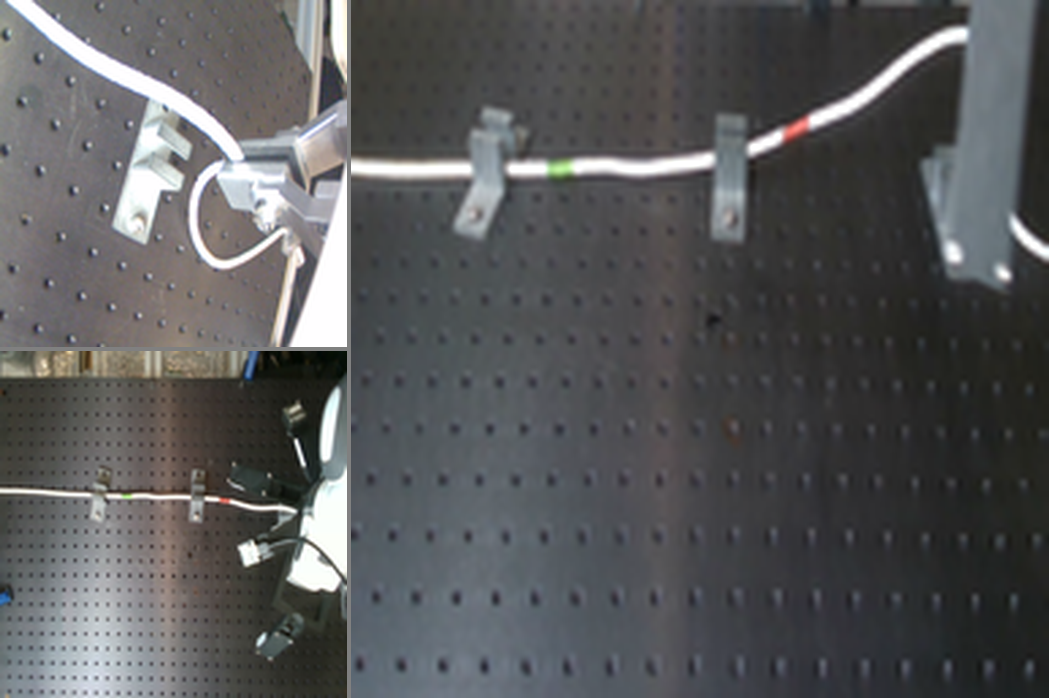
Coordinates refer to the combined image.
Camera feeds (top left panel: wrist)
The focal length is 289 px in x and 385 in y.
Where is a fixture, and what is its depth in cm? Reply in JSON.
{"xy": [150, 177], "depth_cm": 20.3}
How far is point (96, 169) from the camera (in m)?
0.20
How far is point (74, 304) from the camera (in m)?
0.18
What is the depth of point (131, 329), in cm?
21.3
